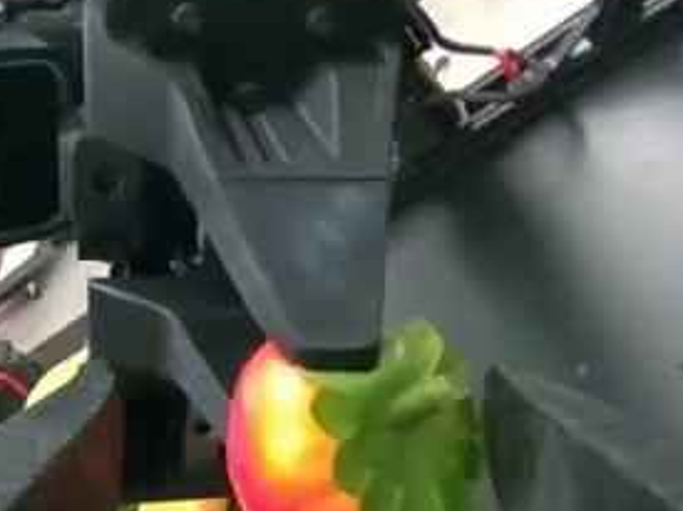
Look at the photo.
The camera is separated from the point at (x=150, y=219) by eighteen centimetres.
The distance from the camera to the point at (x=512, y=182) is fifty-three centimetres.
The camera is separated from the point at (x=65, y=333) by three hundred thirty-seven centimetres.
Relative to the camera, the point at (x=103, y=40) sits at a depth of fourteen centimetres.
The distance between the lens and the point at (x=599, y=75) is fifty-five centimetres.
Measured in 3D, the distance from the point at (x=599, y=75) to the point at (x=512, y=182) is ten centimetres.
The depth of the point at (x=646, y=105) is fifty centimetres.
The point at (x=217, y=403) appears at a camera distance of fourteen centimetres.
